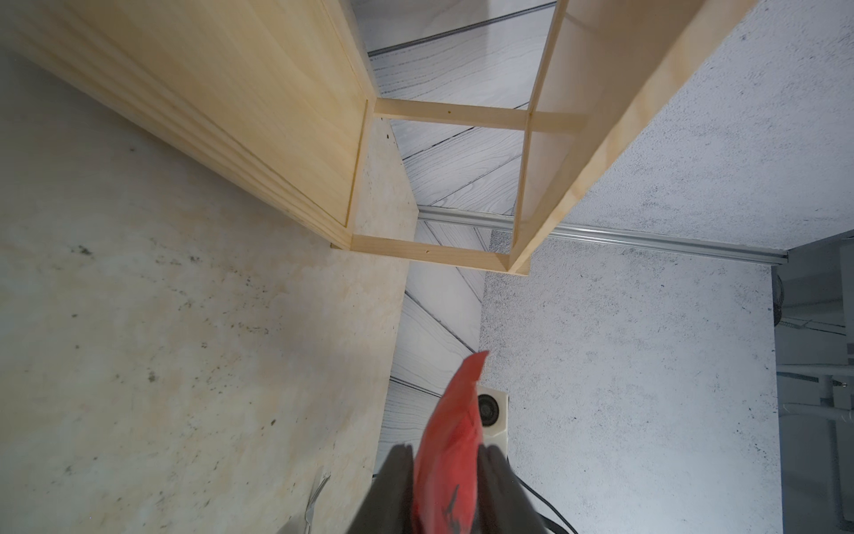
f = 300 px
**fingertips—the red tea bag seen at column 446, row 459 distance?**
0.7 in

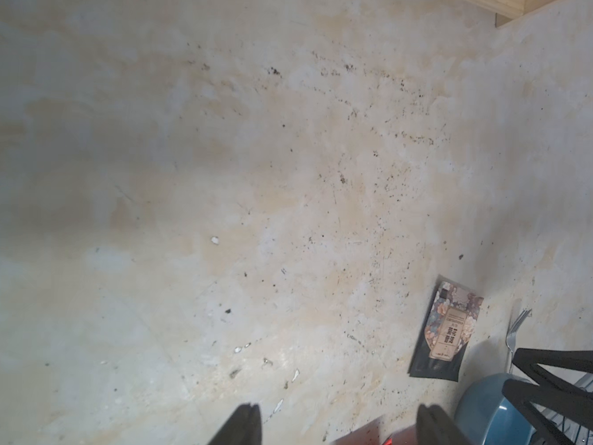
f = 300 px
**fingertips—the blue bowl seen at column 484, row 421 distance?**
11.0 in

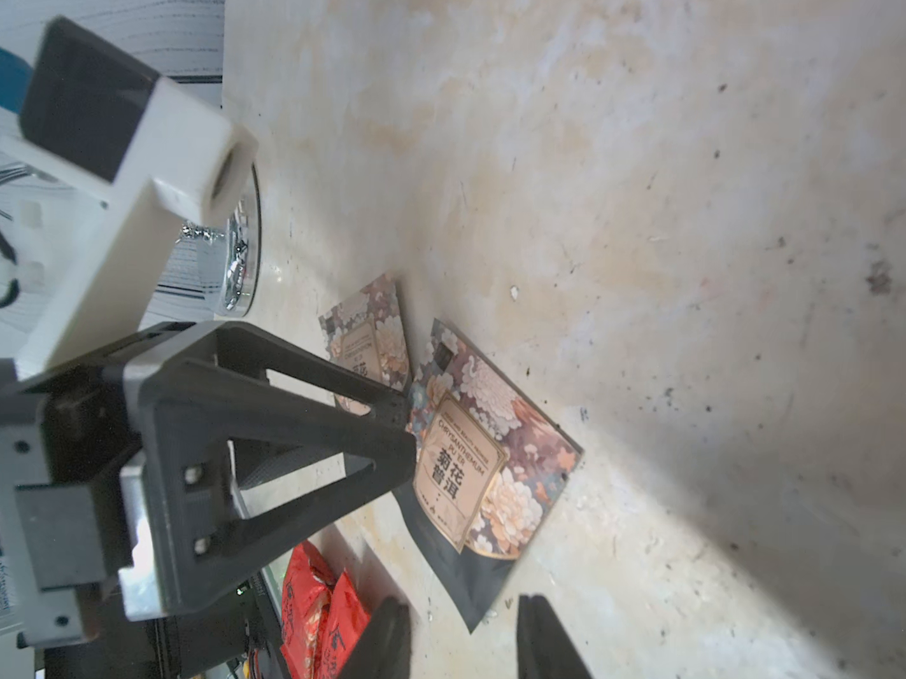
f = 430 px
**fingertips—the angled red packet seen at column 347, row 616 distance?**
6.3 in

